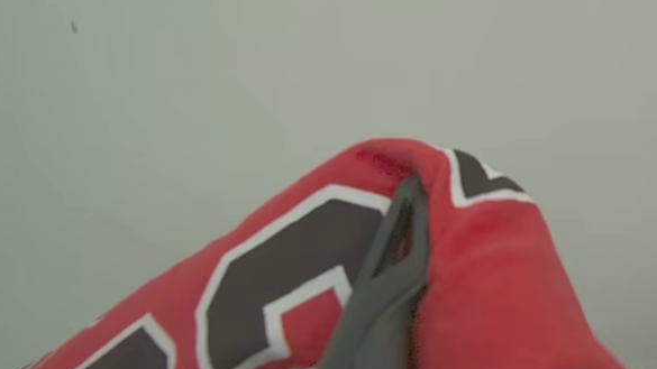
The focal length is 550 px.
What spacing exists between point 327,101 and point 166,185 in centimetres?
14.7

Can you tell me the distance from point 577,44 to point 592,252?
0.719 feet

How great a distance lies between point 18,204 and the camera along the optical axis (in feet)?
1.565

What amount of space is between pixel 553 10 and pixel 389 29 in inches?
5.96

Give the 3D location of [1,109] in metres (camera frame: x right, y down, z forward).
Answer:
(-0.242, -0.057, 0.455)

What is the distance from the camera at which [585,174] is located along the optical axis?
51.0cm

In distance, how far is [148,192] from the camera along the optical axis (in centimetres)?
48.2

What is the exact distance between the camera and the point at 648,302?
0.564 metres

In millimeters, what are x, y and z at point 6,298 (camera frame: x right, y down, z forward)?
(-258, 92, 499)

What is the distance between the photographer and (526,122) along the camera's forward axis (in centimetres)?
48.9

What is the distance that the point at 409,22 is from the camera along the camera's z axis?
0.454 m

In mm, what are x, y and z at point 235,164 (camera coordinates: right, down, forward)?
(-78, -18, 480)

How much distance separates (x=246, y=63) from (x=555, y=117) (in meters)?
0.281

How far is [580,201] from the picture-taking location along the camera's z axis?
518mm

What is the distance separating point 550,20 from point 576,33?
29mm

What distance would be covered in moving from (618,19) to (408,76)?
209mm

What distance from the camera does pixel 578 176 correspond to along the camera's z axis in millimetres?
510

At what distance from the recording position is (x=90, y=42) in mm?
445
